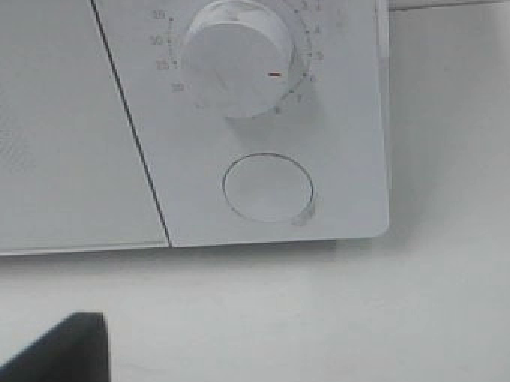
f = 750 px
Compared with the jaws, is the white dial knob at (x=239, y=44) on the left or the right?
left
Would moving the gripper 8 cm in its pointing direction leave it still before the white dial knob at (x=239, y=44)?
yes
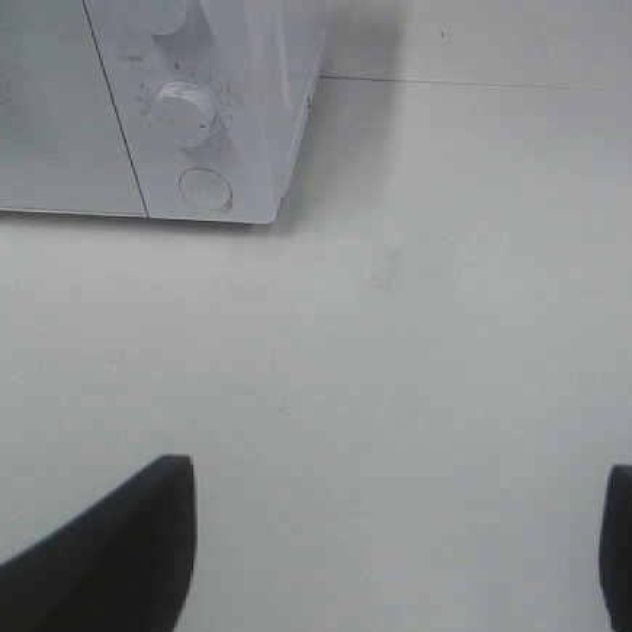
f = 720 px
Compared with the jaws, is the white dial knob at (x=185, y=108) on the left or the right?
left
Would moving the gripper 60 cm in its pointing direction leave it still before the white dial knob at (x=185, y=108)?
no
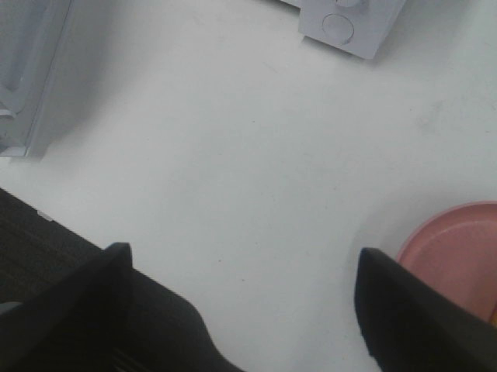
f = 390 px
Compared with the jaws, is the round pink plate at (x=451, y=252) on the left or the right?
right
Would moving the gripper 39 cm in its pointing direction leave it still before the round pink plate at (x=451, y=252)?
no
